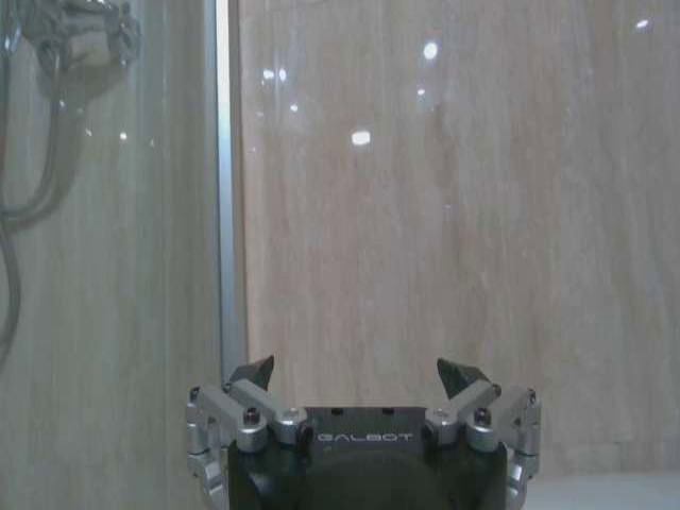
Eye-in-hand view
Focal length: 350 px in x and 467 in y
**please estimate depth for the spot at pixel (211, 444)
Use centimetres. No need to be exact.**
15

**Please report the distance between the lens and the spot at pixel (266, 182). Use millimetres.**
600

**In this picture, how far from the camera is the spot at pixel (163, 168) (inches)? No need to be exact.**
19

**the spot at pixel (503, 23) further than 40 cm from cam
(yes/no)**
Yes.

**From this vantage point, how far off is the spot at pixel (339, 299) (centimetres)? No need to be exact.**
57

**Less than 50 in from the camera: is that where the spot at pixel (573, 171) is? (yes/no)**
Yes.

